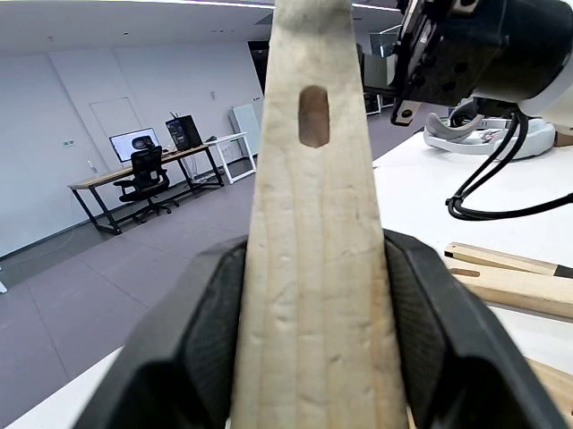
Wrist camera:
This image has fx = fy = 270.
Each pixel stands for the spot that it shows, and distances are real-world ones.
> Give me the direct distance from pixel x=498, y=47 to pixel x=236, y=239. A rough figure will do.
It comes to 148 mm.
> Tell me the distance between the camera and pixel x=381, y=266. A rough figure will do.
That's 76 mm.
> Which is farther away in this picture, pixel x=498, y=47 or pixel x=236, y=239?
Pixel x=498, y=47, it's more distant.
